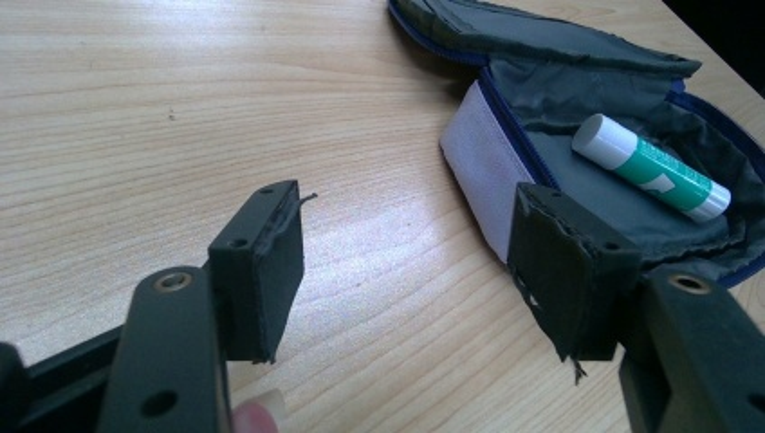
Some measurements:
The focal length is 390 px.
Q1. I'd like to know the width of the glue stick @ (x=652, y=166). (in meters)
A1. 0.025

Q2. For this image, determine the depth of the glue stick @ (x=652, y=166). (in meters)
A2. 0.231

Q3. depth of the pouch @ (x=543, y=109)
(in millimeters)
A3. 246

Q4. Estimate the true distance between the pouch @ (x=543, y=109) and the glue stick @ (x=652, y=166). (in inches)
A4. 2.8

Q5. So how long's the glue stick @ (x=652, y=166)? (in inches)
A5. 3.9

